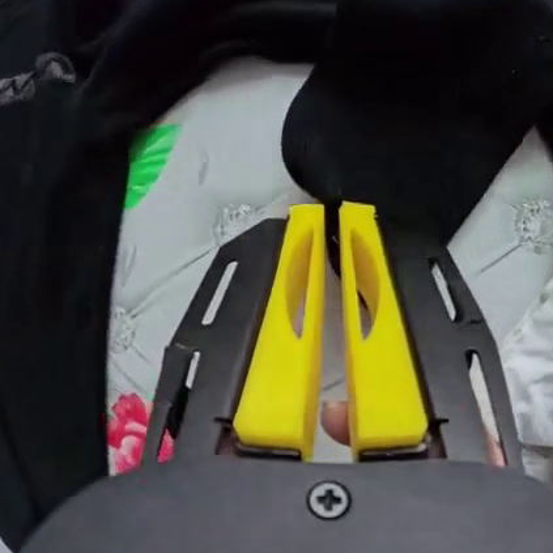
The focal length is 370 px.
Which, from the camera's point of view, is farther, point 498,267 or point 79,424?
point 79,424

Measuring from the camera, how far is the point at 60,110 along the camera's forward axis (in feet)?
0.912

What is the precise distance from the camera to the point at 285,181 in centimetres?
24.7

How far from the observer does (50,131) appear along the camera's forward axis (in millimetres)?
282

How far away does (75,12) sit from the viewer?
281 mm

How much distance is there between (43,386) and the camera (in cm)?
30.4

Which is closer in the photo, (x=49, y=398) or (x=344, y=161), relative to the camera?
(x=344, y=161)

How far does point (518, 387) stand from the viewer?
0.200 metres

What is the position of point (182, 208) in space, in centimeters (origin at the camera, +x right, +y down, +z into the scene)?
(-7.2, -5.0, 27.0)

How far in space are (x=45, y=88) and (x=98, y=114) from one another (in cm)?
9.7

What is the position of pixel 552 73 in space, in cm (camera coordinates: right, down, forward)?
(18.2, -12.7, 17.2)

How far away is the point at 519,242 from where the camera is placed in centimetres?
21.0

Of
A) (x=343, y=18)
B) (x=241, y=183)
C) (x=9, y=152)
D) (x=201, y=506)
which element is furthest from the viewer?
(x=9, y=152)

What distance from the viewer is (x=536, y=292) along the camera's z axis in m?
0.208

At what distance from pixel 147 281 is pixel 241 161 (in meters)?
0.118

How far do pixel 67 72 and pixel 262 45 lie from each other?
19.4cm

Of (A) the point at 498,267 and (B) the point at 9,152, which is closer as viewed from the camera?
(A) the point at 498,267

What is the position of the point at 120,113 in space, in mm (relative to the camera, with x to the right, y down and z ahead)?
(-128, -126, 261)

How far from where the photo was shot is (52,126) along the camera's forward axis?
0.919ft

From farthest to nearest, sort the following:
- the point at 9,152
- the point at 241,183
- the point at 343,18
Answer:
1. the point at 9,152
2. the point at 241,183
3. the point at 343,18

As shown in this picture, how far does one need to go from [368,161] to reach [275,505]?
21.4 centimetres

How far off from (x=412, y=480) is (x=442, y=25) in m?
0.238

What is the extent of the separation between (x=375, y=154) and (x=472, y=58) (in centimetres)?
9.2
